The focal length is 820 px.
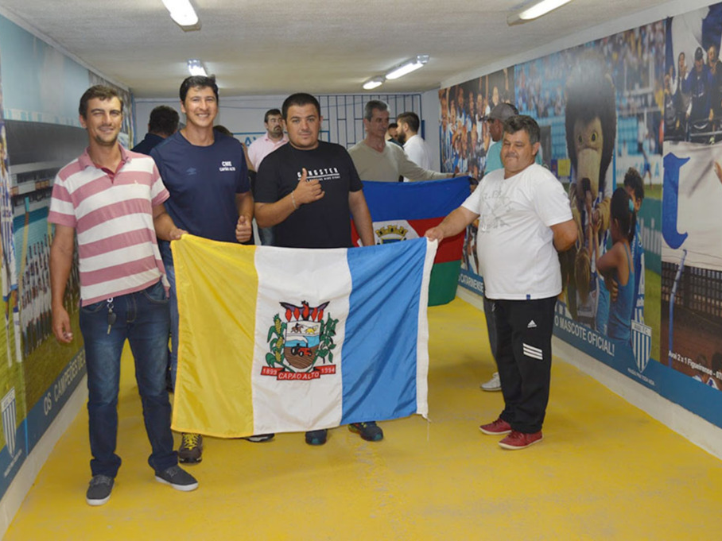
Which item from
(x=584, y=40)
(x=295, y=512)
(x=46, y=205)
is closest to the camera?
(x=295, y=512)

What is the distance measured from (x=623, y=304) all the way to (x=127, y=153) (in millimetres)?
3348

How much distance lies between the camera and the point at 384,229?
21.4ft

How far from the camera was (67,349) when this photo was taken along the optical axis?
536cm

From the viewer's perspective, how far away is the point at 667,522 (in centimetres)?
356

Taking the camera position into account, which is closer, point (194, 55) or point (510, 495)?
point (510, 495)

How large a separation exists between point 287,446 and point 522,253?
1704mm

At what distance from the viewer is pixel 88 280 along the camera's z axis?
12.1 ft

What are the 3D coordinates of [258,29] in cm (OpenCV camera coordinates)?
(-70, -166, 563)

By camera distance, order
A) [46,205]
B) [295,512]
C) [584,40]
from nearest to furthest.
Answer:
[295,512] < [46,205] < [584,40]

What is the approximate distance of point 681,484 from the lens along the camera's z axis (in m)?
3.98

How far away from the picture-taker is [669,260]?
15.7 feet

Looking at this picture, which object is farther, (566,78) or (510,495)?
(566,78)

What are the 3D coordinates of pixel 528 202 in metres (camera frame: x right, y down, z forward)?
(0.88, -0.35, 4.29)

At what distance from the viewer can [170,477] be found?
13.2 feet

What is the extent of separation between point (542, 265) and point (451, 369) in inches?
79.8

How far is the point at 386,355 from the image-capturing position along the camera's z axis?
168 inches

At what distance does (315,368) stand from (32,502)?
1498mm

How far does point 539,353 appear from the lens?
14.5 ft

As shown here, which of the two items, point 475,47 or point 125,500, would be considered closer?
point 125,500

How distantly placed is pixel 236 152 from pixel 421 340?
4.53 ft

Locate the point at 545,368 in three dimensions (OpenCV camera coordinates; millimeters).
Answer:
(1005, 532, 4457)

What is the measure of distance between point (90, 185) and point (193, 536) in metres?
1.60
